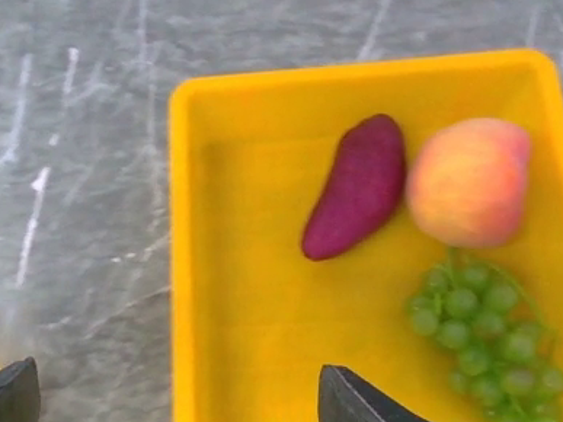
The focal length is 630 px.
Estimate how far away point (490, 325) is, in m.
0.361
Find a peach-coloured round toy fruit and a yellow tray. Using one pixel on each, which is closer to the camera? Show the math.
Peach-coloured round toy fruit: at (467, 173), depth ≈ 36.8 cm
Yellow tray: at (280, 315), depth ≈ 42.6 cm
Depths: 36.8 < 42.6
Closer: peach-coloured round toy fruit
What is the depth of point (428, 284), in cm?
40.2
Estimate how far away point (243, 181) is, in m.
0.461
